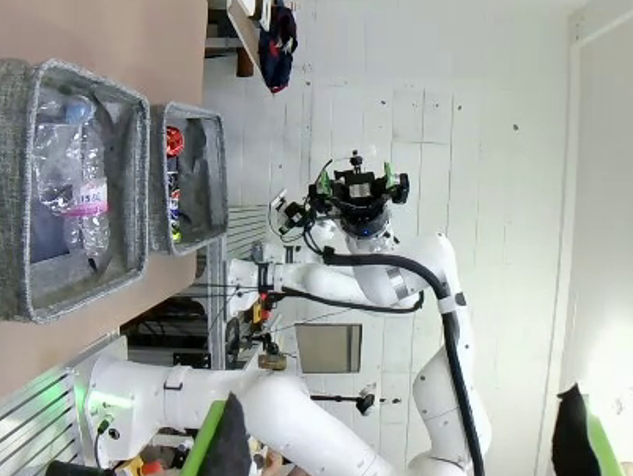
range to pixel [573, 185]	3.45 m
pixel [482, 199] depth value	3.58 m
pixel [520, 136] distance from viewpoint	3.52 m
